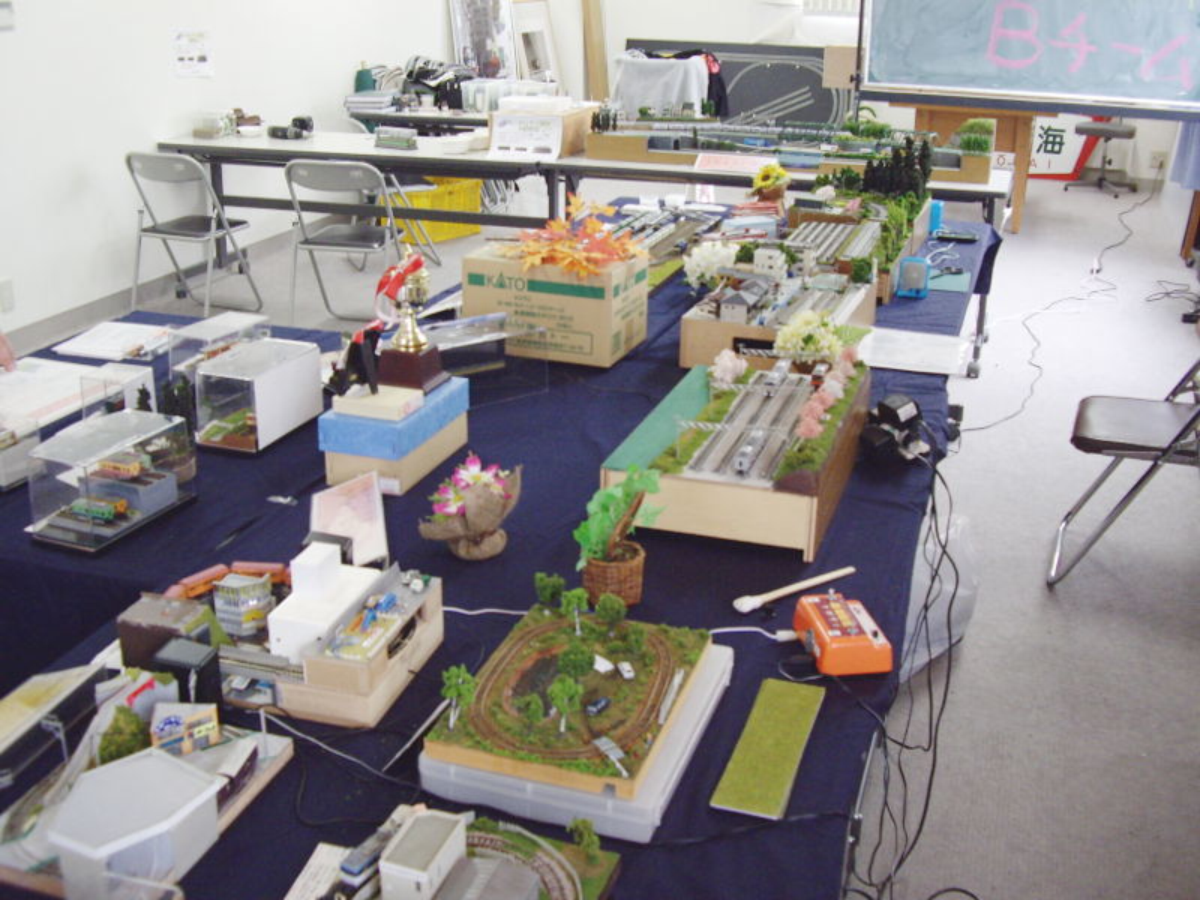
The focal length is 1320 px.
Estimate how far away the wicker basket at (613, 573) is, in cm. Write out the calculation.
Endpoints: (627, 540), (627, 606)
Real size ≈ 8.6 cm
Size in the image = 606 - 540 = 66 px
Distance = focal length * real size / size in the image = 1320 * 8.6 / 66 = 172.0 cm
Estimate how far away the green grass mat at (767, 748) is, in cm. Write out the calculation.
Endpoints: (790, 681), (744, 815)
Real size ≈ 14.9 cm
Size in the image = sqrt((790 - 744)^2 + (815 - 681)^2) = 142 px
Distance = focal length * real size / size in the image = 1320 * 14.9 / 142 = 138.5 cm
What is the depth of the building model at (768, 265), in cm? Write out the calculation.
Endpoints: (752, 265), (787, 265)
Real size ≈ 7.9 cm
Size in the image = 787 - 752 = 35 px
Distance = focal length * real size / size in the image = 1320 * 7.9 / 35 = 297.9 cm
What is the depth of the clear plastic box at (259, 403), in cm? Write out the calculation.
Endpoints: (195, 398), (324, 398)
Real size ≈ 22.3 cm
Size in the image = 324 - 195 = 129 px
Distance = focal length * real size / size in the image = 1320 * 22.3 / 129 = 228.2 cm
